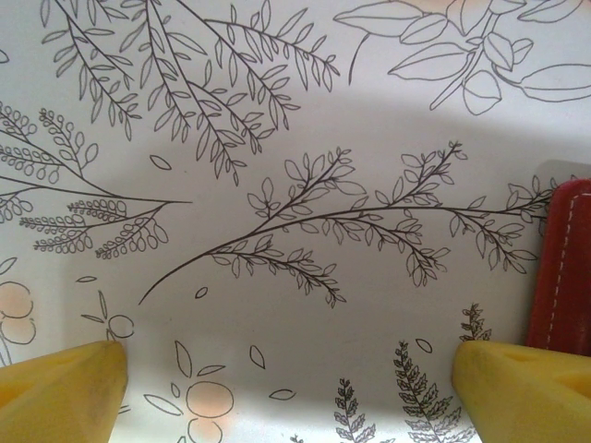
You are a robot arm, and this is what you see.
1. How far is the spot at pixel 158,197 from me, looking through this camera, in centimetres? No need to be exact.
I'd estimate 9 cm.
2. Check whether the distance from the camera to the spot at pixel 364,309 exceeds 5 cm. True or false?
true
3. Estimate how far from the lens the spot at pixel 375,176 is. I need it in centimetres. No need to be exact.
Around 9 cm.
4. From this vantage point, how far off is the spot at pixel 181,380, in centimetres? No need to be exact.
It's 10 cm away.
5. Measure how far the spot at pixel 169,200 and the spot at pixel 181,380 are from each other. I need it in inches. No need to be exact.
About 2 in.
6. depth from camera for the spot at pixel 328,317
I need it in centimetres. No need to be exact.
Close to 9 cm.
